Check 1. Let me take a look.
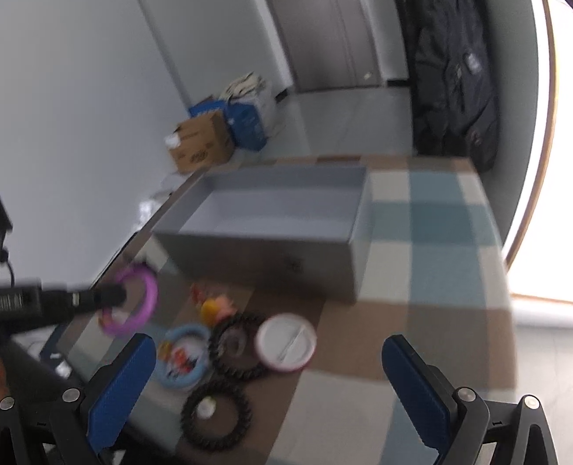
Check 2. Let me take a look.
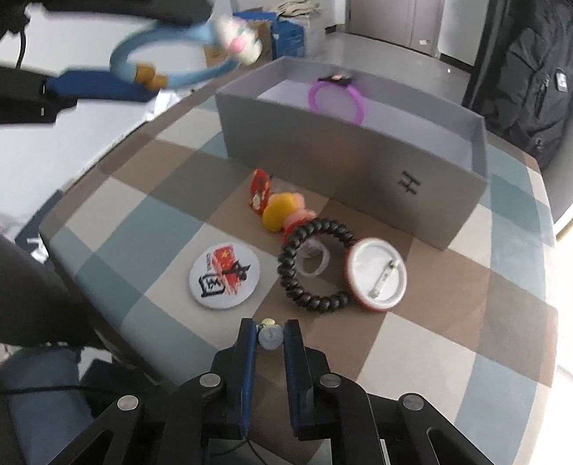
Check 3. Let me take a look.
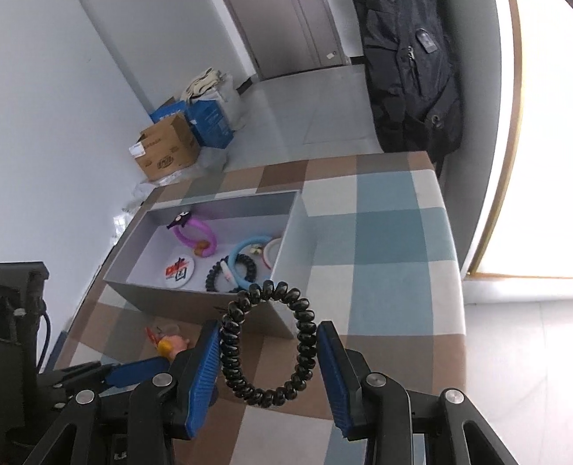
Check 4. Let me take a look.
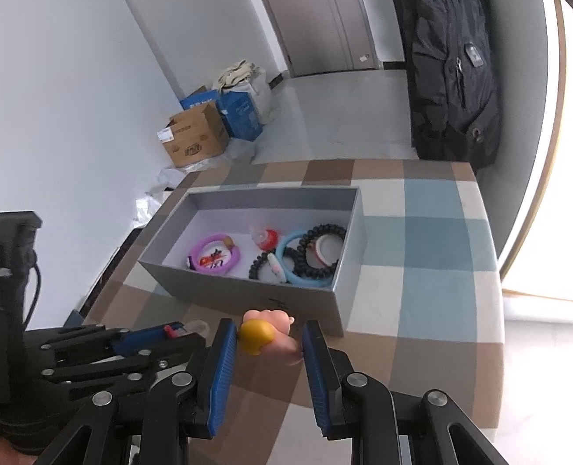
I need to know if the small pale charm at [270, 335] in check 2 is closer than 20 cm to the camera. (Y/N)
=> Y.
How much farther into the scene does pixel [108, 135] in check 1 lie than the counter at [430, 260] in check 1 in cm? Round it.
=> 71 cm.
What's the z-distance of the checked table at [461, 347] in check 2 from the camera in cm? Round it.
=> 12 cm.
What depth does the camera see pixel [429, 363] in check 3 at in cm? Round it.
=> 15 cm.
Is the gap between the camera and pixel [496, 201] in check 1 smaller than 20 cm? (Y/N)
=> N.
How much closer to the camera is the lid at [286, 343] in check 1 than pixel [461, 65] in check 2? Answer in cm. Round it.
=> 144 cm.
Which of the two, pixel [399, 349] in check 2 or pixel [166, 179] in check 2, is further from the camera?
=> Pixel [166, 179] in check 2.
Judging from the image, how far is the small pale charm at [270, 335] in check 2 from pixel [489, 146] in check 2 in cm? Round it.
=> 31 cm.
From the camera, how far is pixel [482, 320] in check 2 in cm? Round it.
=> 13 cm.
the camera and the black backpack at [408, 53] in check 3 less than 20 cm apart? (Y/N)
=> N.
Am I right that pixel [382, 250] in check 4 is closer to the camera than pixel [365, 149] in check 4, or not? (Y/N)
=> Y.
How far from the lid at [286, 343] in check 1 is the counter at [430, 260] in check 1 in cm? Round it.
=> 13 cm.
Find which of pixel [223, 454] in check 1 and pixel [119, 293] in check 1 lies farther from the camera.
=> Pixel [119, 293] in check 1.
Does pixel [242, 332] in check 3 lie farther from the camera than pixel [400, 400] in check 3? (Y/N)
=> Y.
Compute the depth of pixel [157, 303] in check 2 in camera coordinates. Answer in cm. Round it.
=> 14 cm.
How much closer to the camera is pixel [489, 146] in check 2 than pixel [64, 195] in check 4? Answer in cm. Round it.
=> 53 cm.
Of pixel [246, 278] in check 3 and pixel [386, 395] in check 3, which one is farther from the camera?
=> Pixel [246, 278] in check 3.
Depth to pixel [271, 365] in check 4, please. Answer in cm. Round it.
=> 18 cm.
